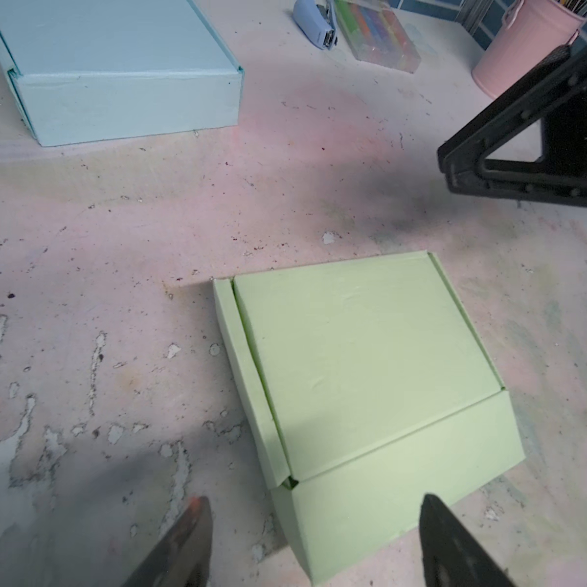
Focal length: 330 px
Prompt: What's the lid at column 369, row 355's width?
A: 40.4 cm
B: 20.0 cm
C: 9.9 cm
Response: C

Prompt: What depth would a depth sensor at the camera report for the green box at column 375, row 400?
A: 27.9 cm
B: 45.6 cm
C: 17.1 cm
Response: C

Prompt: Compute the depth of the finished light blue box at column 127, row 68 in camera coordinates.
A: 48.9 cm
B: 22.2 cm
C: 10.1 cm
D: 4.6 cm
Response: B

